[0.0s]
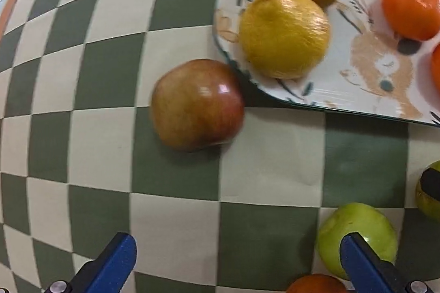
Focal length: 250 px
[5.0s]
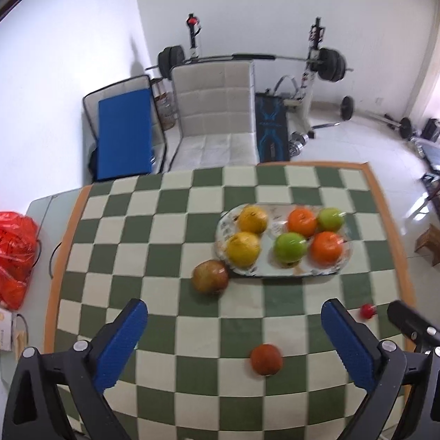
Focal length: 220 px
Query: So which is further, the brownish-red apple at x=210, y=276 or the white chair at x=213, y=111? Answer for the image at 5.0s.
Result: the white chair
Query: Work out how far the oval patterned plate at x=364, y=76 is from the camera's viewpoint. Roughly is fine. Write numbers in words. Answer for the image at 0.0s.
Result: one hundred seventy-two millimetres
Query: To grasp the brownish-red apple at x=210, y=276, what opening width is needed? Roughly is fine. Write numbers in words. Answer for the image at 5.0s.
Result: sixty-three millimetres
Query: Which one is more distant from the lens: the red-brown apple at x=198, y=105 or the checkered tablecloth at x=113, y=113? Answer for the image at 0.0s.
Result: the checkered tablecloth
